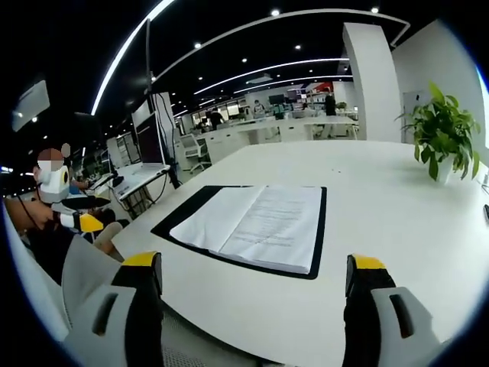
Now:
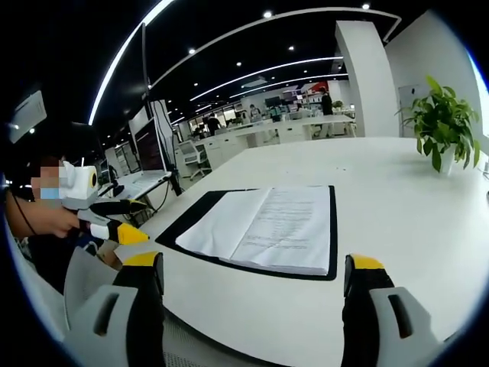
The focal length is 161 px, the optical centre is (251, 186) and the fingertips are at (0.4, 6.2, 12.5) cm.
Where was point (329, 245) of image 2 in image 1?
[314, 245]
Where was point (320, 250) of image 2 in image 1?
[304, 249]
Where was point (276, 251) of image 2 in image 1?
[262, 248]
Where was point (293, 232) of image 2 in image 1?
[281, 230]
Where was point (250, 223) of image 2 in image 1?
[240, 219]
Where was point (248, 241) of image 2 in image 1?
[237, 236]
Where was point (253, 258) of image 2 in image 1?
[240, 252]
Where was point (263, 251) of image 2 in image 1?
[251, 247]
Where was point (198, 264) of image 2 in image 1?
[189, 256]
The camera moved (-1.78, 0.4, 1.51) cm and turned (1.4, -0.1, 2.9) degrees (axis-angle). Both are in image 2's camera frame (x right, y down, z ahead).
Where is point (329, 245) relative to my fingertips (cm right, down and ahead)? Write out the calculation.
In image 1: (314, 245)
Lens distortion: too large to triangulate
Estimated depth ≈ 25.5 cm
Right of the camera ≈ 14.3 cm
Down from the camera ≈ 10.7 cm
Offset = (right, down, depth) - fingertips = (14.3, 10.7, 25.5) - (0.4, 6.2, 12.5) = (13.9, 4.5, 13.0) cm
Between the fingers? no
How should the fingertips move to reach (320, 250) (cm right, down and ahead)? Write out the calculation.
In image 1: (304, 249)
Lens distortion: too large to triangulate
Estimated depth ≈ 24.9 cm
Right of the camera ≈ 12.1 cm
Down from the camera ≈ 11.2 cm
Offset = (right, down, depth) - fingertips = (12.1, 11.2, 24.9) - (0.4, 6.2, 12.5) = (11.7, 5.0, 12.4) cm
Between the fingers? no
